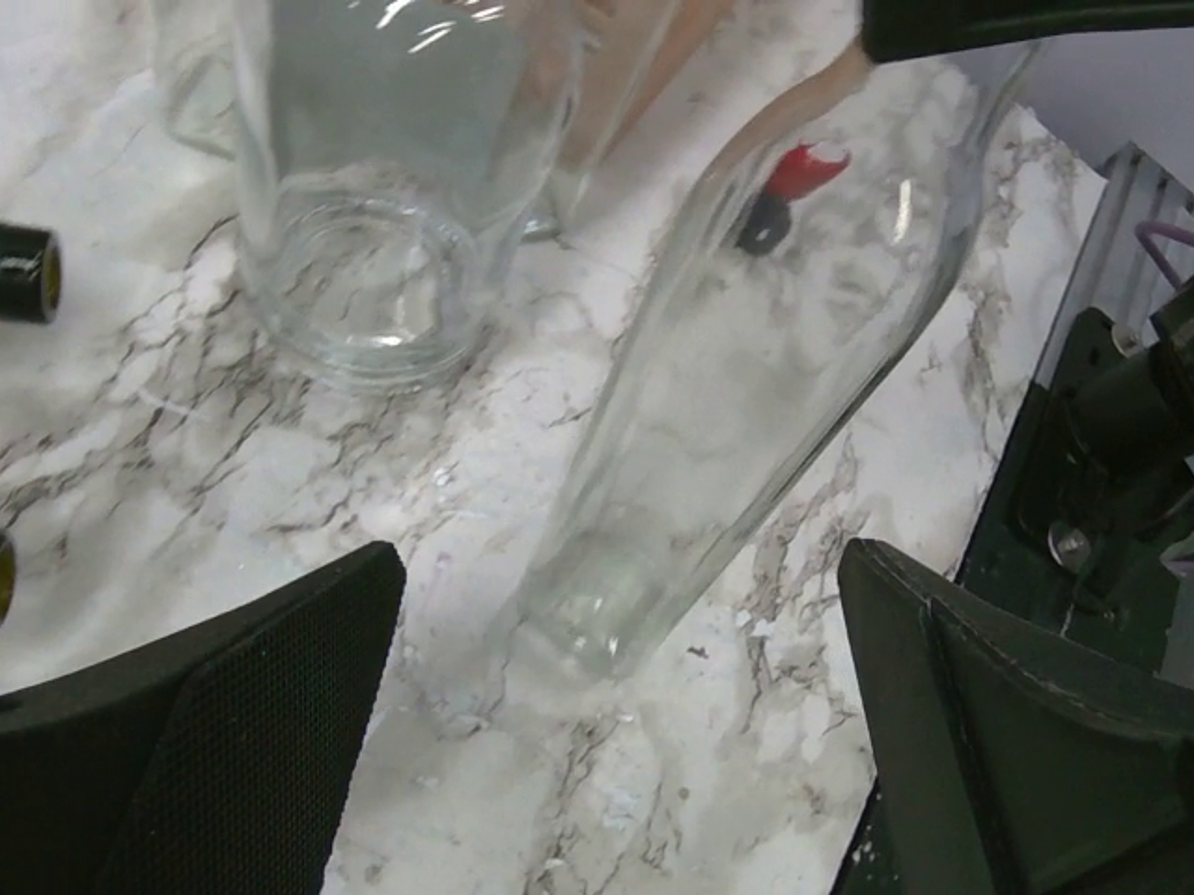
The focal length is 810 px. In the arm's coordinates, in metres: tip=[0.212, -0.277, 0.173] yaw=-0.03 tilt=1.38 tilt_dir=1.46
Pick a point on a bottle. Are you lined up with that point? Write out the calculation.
Bottle: pixel (405, 94)
Where the gripper would land if it went straight down: (462, 712)
Error right in the image ~ -0.053 m
Error up in the image ~ 0.127 m
Image right, in the arm's axes = (cos(yaw), sin(yaw)) = (cos(-0.03), sin(-0.03)) = (1.000, -0.030)
Image up, in the arm's axes = (-sin(yaw), cos(yaw)) = (0.030, 1.000)
Move = error right * image right + error up * image up = -0.053 * (1.000, -0.030) + 0.127 * (0.030, 1.000) = (-0.049, 0.129) m
Goal = tip + move = (0.212, -0.277) + (-0.049, 0.129) = (0.163, -0.148) m
Length of the move = sqrt((-0.049)**2 + 0.129**2) = 0.138 m
Lined up (within 0.02 m)? 0.138 >= 0.02, so no
